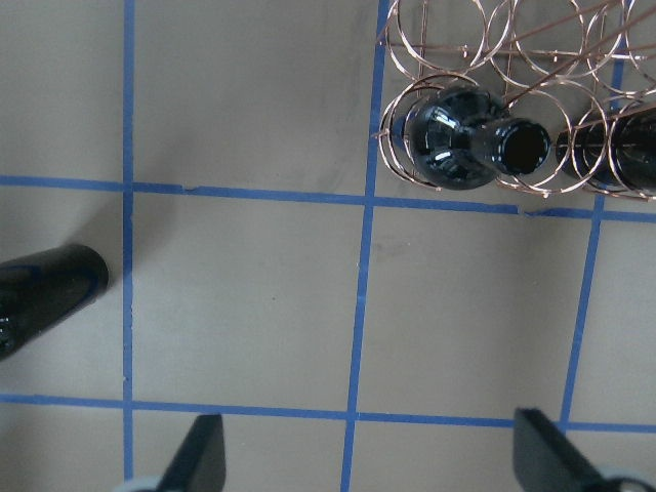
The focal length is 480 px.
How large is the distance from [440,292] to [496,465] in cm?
21.4

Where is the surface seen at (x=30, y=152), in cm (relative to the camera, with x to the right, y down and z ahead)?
(-29.9, -9.4, 47.3)

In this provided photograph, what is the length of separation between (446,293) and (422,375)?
94mm

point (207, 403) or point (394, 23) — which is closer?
point (394, 23)

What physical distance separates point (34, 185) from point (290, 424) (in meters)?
0.365

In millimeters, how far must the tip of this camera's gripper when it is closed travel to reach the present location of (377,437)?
401

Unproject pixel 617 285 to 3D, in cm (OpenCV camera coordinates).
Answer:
(30.5, 4.2, 50.4)

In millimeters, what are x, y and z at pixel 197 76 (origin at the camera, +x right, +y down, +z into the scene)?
(-129, -165, 463)

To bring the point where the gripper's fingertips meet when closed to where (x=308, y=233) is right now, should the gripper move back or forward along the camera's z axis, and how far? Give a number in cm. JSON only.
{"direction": "forward", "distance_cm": 33.0}

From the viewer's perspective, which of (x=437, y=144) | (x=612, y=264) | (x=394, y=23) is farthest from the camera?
(x=612, y=264)

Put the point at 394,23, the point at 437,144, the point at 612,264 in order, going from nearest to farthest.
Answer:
the point at 437,144 < the point at 394,23 < the point at 612,264

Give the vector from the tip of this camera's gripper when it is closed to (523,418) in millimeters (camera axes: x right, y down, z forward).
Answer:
(44, -8, -22)

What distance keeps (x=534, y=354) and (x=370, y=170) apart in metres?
0.266

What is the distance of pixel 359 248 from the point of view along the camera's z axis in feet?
1.619

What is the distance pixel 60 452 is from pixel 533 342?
1.746 feet

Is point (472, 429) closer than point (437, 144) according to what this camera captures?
No

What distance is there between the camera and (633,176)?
0.364 metres

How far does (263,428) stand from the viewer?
0.525 meters

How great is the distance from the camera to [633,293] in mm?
506

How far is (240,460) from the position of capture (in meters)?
0.530

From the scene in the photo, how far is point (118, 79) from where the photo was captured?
1.517ft

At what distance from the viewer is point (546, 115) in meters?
0.471

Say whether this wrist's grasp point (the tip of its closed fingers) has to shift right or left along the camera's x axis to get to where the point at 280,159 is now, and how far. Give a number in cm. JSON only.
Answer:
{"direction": "left", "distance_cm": 6.2}

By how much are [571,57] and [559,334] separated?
28.4 cm

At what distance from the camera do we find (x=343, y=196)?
484 millimetres

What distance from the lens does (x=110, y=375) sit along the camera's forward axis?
0.512 m

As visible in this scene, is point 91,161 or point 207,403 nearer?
point 91,161
